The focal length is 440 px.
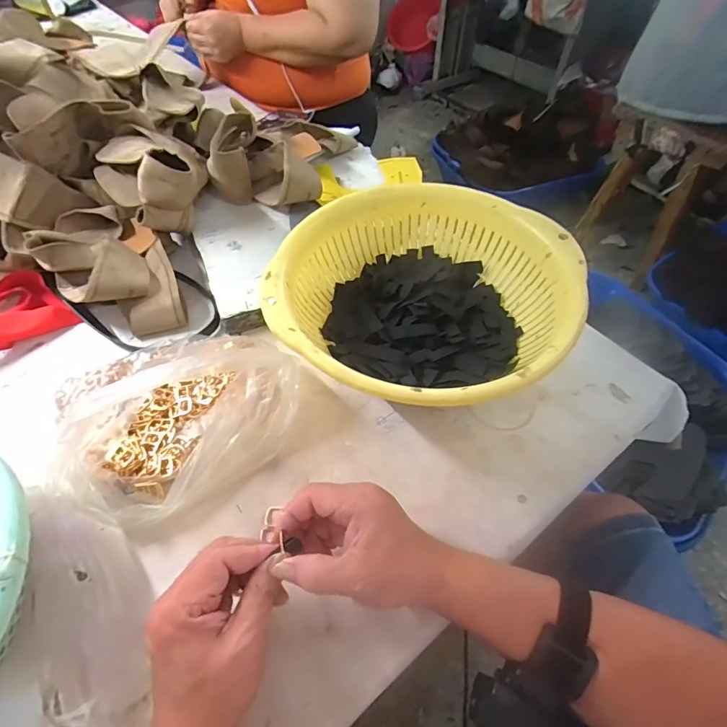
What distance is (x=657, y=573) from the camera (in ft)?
1.390

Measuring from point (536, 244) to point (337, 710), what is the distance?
435 millimetres

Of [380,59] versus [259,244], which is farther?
[380,59]

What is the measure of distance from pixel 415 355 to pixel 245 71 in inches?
30.57

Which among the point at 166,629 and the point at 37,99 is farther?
the point at 37,99

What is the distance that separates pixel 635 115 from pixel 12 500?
1262 mm

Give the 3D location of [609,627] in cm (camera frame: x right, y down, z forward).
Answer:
(16.0, 17.2, 28.7)

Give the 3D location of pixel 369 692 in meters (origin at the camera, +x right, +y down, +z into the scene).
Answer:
(0.004, 0.232, 0.311)

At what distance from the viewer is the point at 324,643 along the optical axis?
12.87 inches

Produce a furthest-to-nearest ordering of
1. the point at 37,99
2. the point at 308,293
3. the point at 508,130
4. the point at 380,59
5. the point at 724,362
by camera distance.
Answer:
the point at 380,59, the point at 508,130, the point at 724,362, the point at 37,99, the point at 308,293

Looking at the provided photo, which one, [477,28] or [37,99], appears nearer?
[37,99]

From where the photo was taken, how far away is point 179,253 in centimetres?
59.1

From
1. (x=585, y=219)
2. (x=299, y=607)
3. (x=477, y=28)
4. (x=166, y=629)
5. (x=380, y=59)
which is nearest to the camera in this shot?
(x=166, y=629)

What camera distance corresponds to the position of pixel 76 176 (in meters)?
0.565

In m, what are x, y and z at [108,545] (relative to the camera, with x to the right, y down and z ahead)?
(-0.214, 0.153, 0.369)

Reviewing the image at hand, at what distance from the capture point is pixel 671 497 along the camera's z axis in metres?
0.676

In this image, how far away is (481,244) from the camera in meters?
0.498

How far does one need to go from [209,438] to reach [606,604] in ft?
1.091

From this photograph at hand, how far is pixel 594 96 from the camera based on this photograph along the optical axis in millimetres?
1167

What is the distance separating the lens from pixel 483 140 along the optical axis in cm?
130.3

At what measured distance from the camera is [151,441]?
411 millimetres

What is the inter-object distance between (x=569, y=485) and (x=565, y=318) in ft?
0.497

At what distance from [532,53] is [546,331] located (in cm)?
167.1
